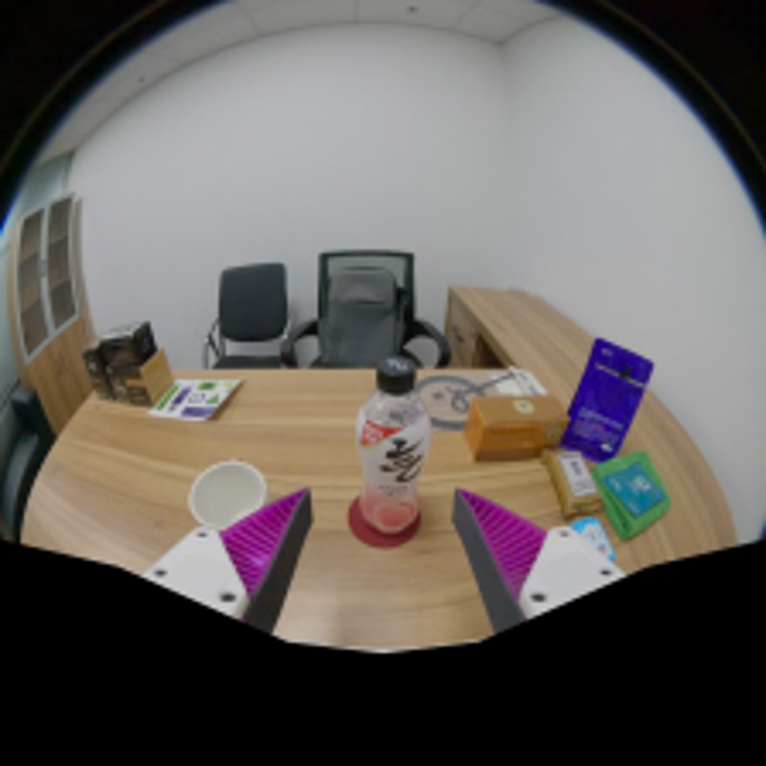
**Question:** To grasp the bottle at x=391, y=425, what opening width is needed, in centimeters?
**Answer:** Around 6 cm across.

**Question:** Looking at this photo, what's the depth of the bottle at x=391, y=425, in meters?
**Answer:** Somewhere near 0.23 m.

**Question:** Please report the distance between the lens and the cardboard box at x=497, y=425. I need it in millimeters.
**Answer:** 386 mm.

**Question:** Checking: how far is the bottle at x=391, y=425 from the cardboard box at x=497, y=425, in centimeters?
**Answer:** roughly 22 cm

